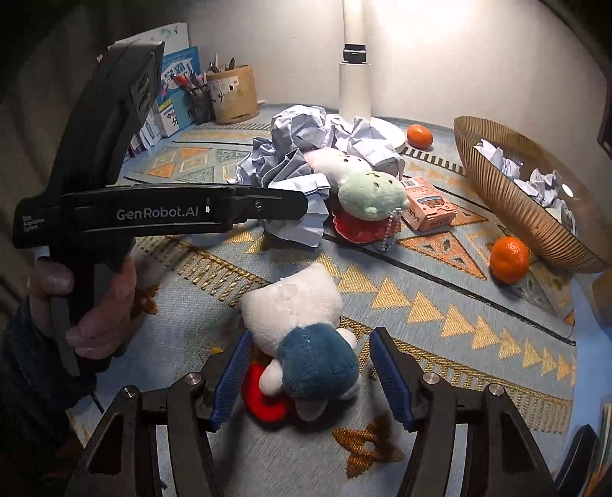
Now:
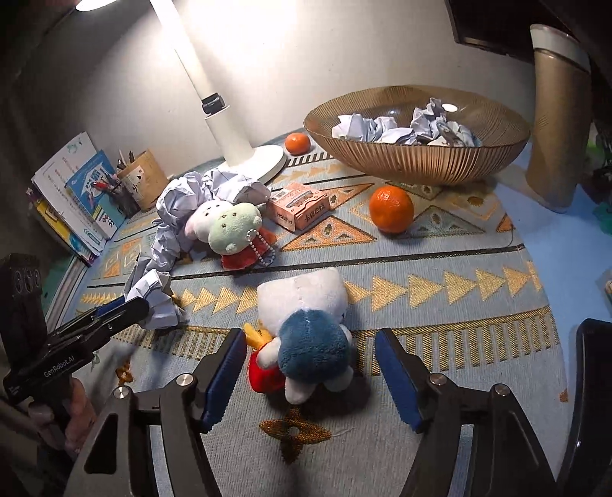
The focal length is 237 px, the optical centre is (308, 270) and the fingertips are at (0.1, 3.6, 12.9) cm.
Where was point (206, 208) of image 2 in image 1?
[342, 154]
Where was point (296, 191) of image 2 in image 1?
[426, 189]
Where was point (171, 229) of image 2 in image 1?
[274, 156]
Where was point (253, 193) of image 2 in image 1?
[394, 168]
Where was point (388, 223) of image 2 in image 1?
[507, 273]
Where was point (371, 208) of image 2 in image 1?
[494, 249]
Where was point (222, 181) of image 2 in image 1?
[367, 136]
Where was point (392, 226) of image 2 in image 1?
[508, 277]
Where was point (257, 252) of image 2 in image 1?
[385, 231]
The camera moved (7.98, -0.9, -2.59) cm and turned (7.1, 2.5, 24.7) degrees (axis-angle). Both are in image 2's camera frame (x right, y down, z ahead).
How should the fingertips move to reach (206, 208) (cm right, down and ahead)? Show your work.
In image 1: (342, 154)
Lens distortion: too large to triangulate
Estimated depth ≈ 21.2 cm
Right of the camera ≈ -10.1 cm
Down from the camera ≈ -6.2 cm
From the fingertips = (right, down, depth) - fingertips = (-10.1, -6.2, 21.2) - (0.1, 3.6, 12.9) = (-10.2, -9.8, 8.3) cm
Would closing now pinch that exact spot? no
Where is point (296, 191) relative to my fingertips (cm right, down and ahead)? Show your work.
In image 1: (426, 189)
Lens distortion: too large to triangulate
Estimated depth ≈ 23.7 cm
Right of the camera ≈ -1.3 cm
Down from the camera ≈ -8.3 cm
From the fingertips = (right, down, depth) - fingertips = (-1.3, -8.3, 23.7) - (0.1, 3.6, 12.9) = (-1.4, -11.9, 10.8) cm
Would closing now pinch that exact spot? no
